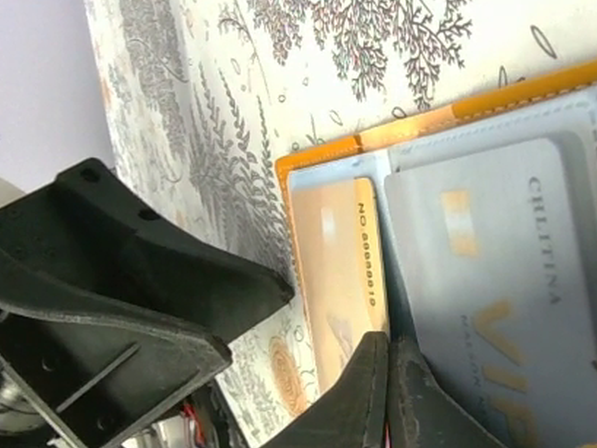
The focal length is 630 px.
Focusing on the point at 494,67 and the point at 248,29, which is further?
the point at 248,29

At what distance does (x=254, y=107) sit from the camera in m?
0.230

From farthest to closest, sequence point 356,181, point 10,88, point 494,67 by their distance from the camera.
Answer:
1. point 10,88
2. point 356,181
3. point 494,67

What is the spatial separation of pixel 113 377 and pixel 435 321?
0.484ft

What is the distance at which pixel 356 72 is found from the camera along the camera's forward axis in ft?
0.500

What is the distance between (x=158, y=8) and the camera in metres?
0.334

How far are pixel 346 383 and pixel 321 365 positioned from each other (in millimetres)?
88

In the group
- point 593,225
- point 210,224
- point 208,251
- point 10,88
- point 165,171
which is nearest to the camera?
point 593,225

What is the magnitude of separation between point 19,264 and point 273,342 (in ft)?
0.334

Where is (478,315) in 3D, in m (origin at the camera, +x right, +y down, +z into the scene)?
(0.033, 0.017, 0.112)

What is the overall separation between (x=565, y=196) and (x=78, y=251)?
0.774ft

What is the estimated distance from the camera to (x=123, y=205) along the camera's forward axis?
0.909ft

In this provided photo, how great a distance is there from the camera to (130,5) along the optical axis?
1.311 feet

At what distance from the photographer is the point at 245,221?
0.271 metres

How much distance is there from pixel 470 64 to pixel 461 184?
2.2 cm

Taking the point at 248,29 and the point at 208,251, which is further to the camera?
the point at 208,251

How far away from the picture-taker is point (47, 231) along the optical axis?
0.917 feet

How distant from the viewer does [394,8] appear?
131 mm

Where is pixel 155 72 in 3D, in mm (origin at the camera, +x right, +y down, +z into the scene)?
(-79, -85, 379)

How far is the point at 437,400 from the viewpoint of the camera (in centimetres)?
9.5

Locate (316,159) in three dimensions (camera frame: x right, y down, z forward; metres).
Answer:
(0.006, -0.018, 0.184)

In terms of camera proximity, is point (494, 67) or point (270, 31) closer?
point (494, 67)

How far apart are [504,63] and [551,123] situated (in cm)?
2.3
